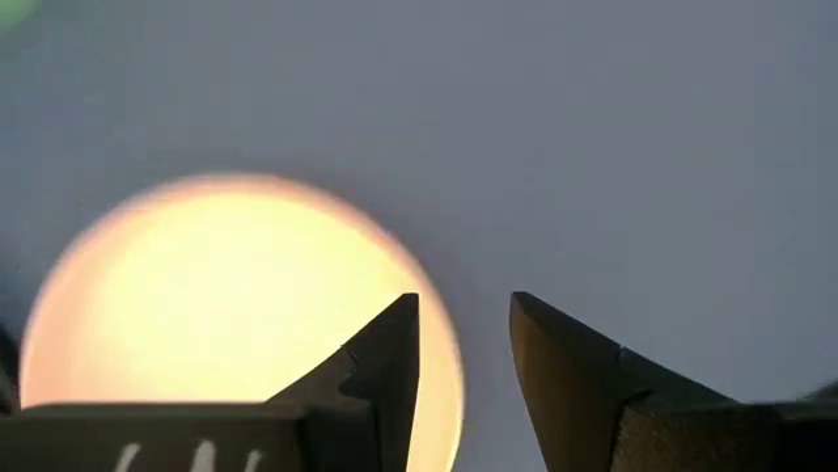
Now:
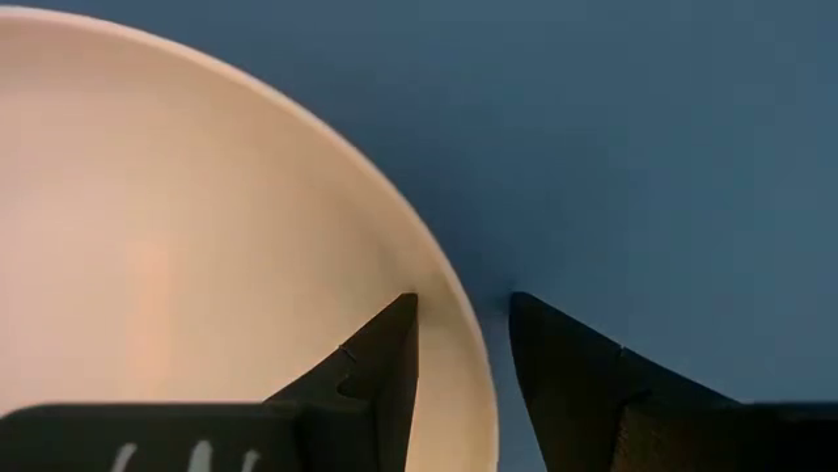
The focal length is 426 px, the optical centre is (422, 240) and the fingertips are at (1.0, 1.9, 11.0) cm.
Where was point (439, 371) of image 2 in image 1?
[438, 373]
